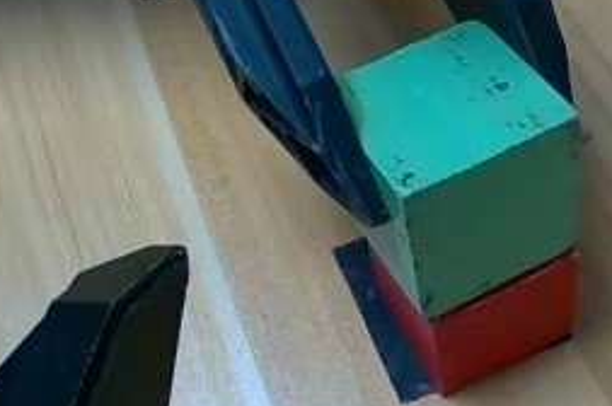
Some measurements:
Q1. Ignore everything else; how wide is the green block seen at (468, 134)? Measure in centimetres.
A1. 4cm

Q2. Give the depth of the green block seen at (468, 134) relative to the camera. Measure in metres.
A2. 0.19m

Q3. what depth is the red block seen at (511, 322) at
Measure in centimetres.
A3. 23cm

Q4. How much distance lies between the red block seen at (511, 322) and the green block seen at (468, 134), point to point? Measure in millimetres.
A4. 61mm

